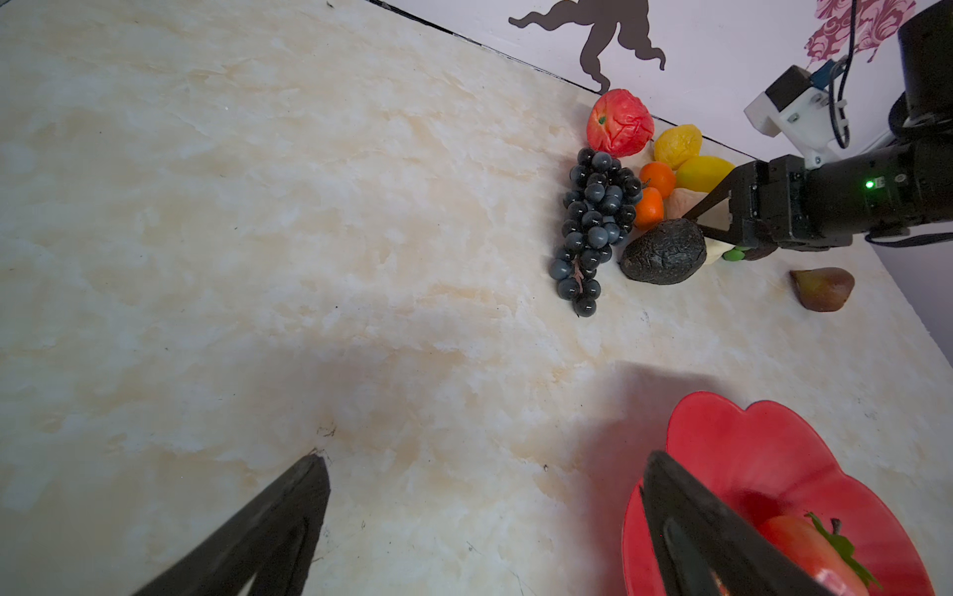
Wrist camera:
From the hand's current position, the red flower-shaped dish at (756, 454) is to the right.
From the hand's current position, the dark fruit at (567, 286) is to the right.
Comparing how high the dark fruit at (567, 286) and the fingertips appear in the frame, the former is higher.
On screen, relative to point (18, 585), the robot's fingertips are higher.
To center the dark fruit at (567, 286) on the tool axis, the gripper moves 7.5 cm right and 4.2 cm down.
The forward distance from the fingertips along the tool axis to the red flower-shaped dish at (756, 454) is 11.0 cm.
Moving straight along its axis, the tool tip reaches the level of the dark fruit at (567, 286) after 19.3 cm.
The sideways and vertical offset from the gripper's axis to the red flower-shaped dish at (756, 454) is 21.1 cm right and 13.5 cm down.
